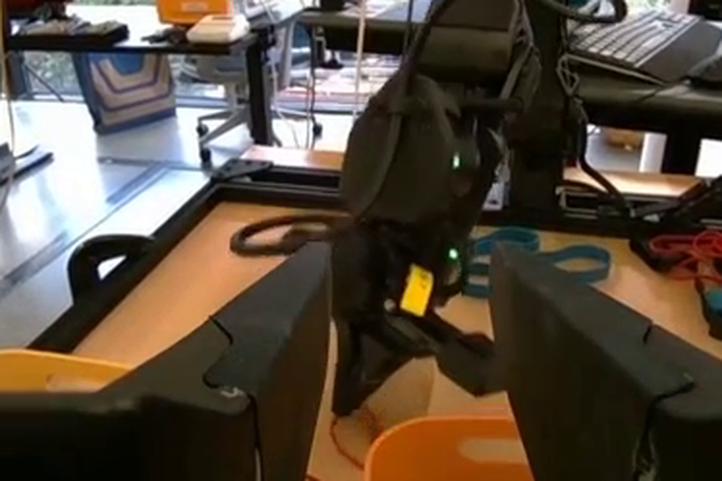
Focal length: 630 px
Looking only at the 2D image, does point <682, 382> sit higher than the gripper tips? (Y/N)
N
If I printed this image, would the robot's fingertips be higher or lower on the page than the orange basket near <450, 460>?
higher
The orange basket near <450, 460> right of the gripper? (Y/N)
Y
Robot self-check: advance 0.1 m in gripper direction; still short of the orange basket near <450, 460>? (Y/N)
Y
